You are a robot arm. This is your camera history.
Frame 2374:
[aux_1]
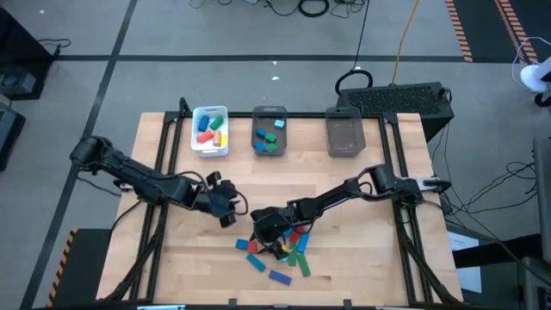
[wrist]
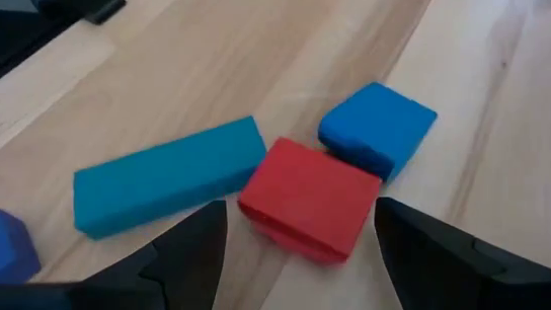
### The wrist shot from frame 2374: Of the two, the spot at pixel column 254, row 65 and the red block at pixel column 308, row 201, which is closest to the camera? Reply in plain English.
The red block at pixel column 308, row 201, by the look of it.

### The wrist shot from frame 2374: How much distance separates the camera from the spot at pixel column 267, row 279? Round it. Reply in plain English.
The camera is 4 inches from the spot at pixel column 267, row 279.

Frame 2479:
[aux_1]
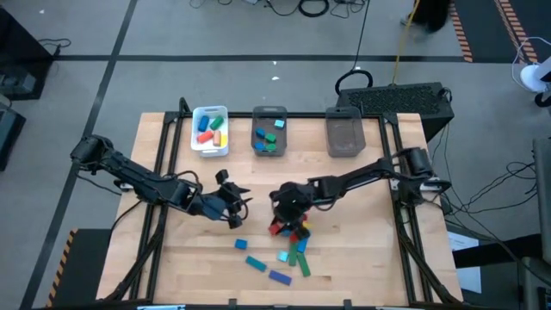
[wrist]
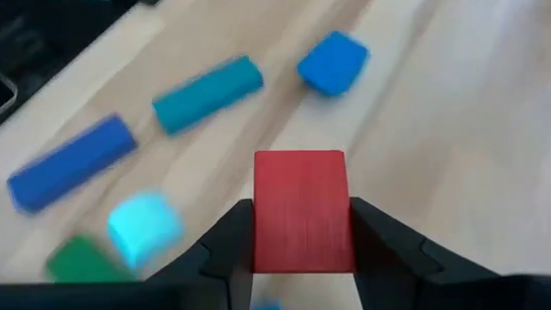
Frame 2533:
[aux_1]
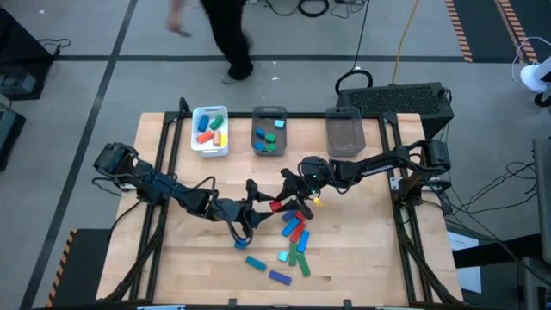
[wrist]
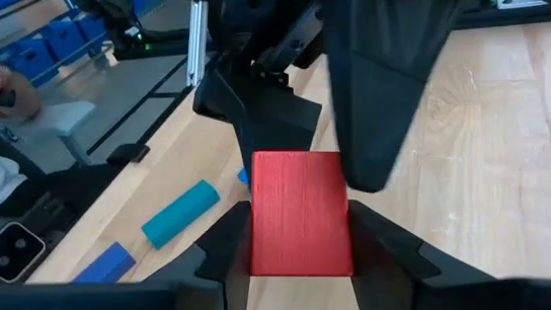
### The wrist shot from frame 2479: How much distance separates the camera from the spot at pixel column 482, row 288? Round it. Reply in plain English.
Depth: 2 inches.

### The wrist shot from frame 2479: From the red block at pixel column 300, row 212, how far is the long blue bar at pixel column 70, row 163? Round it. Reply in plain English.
That's roughly 6 inches.

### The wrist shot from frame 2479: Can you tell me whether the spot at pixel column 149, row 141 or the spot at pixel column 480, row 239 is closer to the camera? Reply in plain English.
Pretty sure it's the spot at pixel column 480, row 239.

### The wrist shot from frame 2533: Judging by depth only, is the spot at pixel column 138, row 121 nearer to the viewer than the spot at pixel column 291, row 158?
no

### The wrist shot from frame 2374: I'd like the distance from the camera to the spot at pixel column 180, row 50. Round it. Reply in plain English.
Approximately 7 inches.

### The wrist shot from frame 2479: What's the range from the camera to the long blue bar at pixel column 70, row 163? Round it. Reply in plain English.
Estimated at 8 inches.

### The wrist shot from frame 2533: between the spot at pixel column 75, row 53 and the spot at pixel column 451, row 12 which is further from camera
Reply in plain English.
The spot at pixel column 75, row 53 is the farther one.

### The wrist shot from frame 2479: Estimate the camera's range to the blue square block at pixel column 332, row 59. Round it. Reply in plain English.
It's roughly 8 inches from the lens.

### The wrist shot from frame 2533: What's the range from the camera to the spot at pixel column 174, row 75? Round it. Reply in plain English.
Its depth is about 103 inches.

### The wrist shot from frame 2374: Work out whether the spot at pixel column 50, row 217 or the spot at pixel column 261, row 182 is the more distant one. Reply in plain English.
The spot at pixel column 50, row 217, I'd say.

